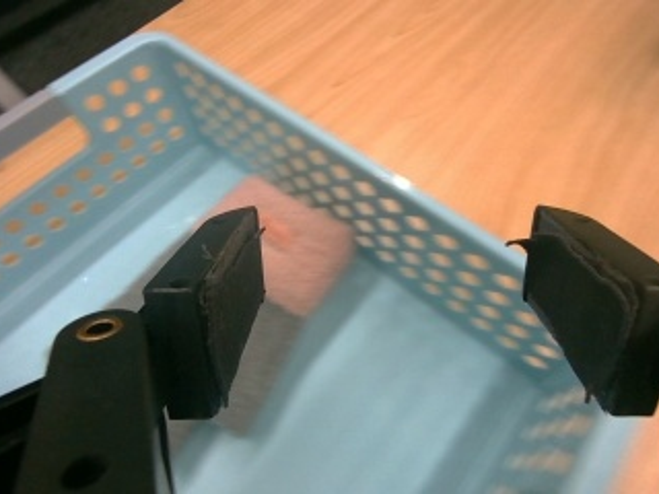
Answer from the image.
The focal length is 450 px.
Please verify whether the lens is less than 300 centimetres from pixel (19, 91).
yes
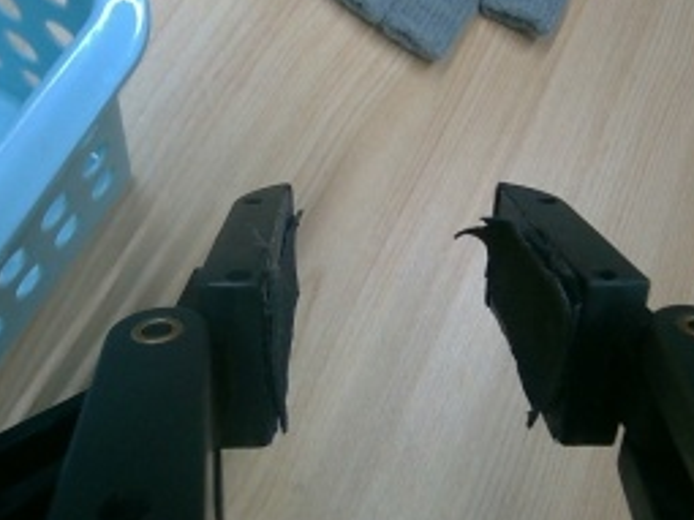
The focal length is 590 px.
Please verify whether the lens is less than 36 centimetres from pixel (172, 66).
yes
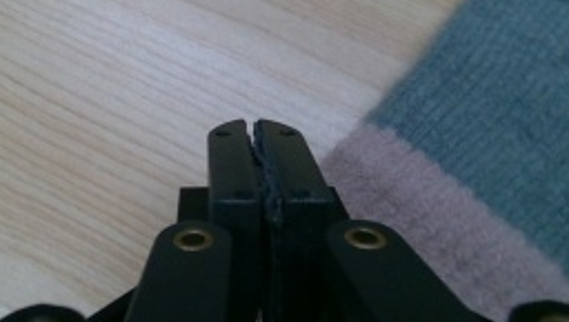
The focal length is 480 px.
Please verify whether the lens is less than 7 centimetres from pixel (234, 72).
no
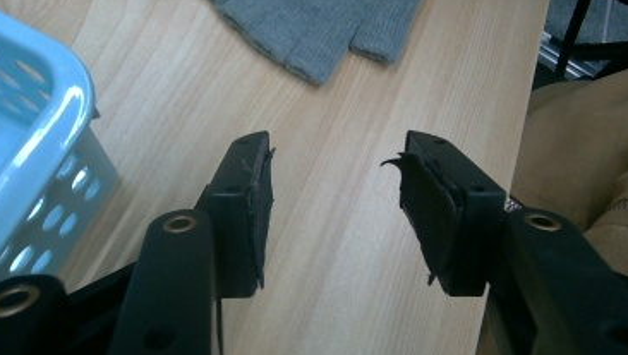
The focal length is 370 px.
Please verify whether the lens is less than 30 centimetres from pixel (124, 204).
yes
